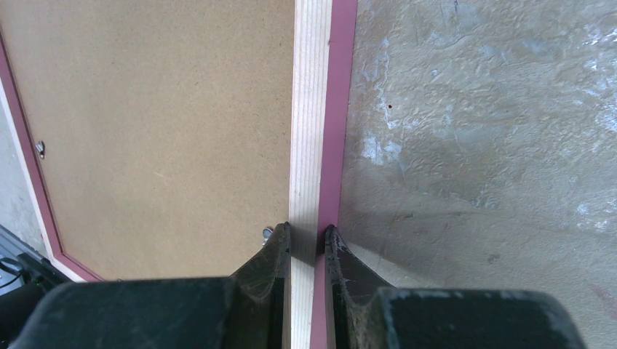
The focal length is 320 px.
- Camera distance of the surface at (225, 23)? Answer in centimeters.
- 15.1 cm.
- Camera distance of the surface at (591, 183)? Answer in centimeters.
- 9.8 cm.
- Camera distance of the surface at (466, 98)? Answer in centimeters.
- 11.0 cm.
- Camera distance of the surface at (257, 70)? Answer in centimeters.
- 14.9 cm.
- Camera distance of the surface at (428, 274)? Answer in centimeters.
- 13.7 cm.
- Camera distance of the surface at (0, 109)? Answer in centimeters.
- 33.4 cm.
